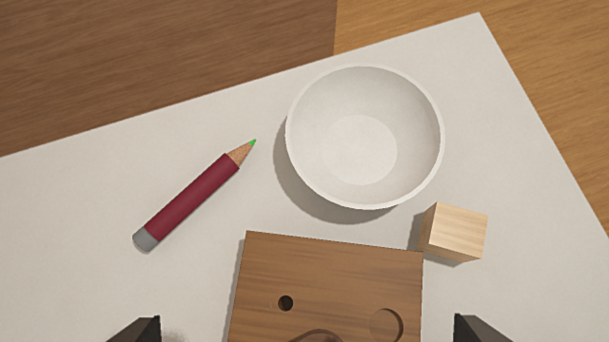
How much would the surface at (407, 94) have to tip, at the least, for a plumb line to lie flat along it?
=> ~22°
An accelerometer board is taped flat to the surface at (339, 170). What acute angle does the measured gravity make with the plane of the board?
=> ~89°
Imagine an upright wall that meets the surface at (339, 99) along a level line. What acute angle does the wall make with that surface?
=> ~42°
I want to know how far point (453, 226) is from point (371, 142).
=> ~84 millimetres
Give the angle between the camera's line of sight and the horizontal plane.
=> ~72°
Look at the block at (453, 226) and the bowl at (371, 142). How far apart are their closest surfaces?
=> ~12 millimetres
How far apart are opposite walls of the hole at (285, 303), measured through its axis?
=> ~9 millimetres
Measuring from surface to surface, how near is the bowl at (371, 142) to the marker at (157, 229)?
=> ~31 millimetres
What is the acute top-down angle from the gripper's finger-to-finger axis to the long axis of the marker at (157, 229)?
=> ~45°
